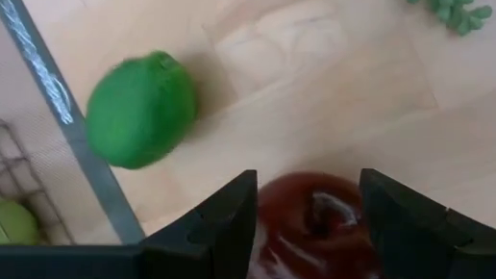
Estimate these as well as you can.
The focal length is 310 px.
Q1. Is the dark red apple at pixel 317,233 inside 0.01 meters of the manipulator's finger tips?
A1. no

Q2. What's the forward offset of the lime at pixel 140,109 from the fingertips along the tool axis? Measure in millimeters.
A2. The approach depth from the fingertips to the lime at pixel 140,109 is about 41 millimeters.

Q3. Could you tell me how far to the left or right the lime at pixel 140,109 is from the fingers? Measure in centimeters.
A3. Taken left-right from the claw, the lime at pixel 140,109 is located 7.4 centimeters left.

